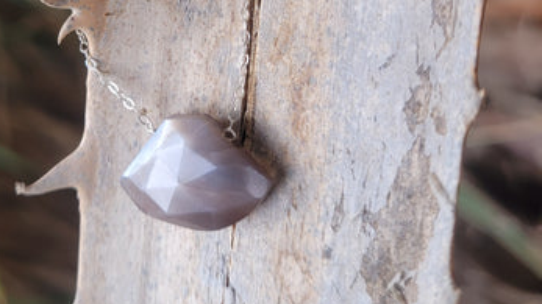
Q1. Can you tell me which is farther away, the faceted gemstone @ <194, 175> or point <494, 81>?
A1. Point <494, 81>.

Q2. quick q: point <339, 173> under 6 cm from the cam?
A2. No.

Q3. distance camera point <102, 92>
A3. About 13.0 cm.

